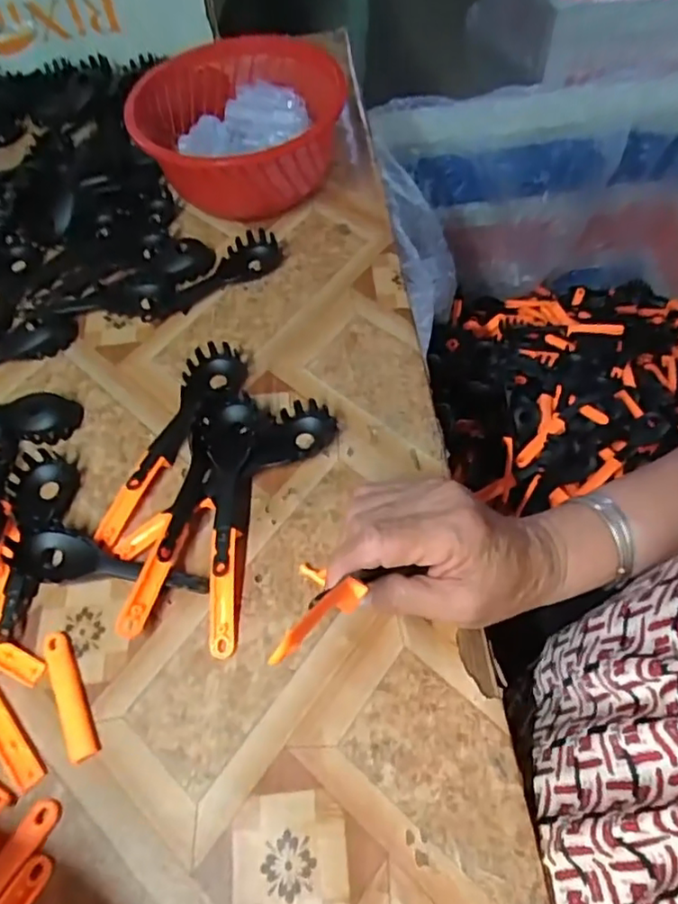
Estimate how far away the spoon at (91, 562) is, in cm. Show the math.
Edges: (10, 567), (207, 580)
Actual size across the view ≈ 12.0 cm
Size in the image = √((207 - 10)² + (580 - 567)²) = 197 px
Focal length ≈ 600 px
Depth = focal length · actual size / size in the image = 600 · 12.0 / 197 = 36.5 cm
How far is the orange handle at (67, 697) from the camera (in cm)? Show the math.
Edges: (51, 632), (85, 760)
Actual size across the view ≈ 7.5 cm
Size in the image = √((85 - 51)² + (760 - 632)²) = 132 px
Depth = focal length · actual size / size in the image = 600 · 7.5 / 132 = 34.1 cm
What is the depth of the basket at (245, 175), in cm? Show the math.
Edges: (123, 110), (342, 110)
Actual size across the view ≈ 19.0 cm
Size in the image = 342 - 123 = 219 px
Depth = focal length · actual size / size in the image = 600 · 19.0 / 219 = 52.1 cm
